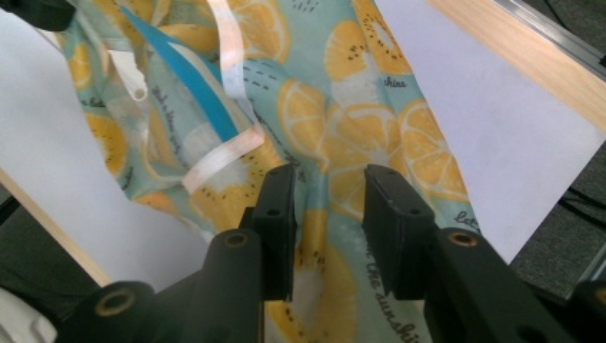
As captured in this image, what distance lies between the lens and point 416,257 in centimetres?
7.6

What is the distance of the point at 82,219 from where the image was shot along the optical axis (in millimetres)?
365

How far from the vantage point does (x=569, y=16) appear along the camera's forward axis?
1.03m

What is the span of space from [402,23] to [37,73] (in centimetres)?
46.2

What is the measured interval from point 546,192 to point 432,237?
1.209ft

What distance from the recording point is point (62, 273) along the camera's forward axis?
47.4 cm

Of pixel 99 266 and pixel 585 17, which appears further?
pixel 585 17

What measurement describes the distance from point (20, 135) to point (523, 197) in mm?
604

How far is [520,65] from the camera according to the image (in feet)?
1.22

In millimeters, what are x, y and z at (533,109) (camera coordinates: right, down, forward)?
(271, -72, 361)

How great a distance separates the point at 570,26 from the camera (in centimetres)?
102.8

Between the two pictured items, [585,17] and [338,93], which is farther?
[585,17]

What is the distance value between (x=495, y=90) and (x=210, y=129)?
36.6cm

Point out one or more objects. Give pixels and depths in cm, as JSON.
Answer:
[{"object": "printed cloth", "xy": [336, 135], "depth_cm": 12.5}]

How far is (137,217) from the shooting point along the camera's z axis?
14.24 inches

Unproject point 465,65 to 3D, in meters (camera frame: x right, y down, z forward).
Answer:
(0.196, -0.128, 0.371)

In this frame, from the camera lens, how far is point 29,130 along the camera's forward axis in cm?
38.2

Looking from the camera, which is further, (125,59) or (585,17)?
(585,17)
